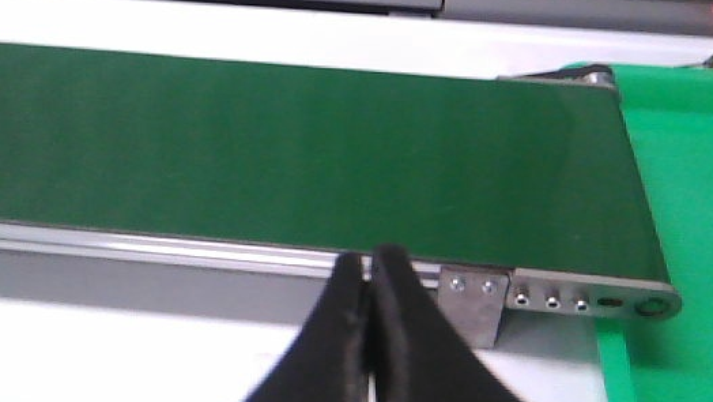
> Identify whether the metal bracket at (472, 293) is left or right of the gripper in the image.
right
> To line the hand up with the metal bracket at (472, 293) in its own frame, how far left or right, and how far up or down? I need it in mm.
right 51 mm; down 125 mm
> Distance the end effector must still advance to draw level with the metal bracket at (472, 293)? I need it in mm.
approximately 179 mm
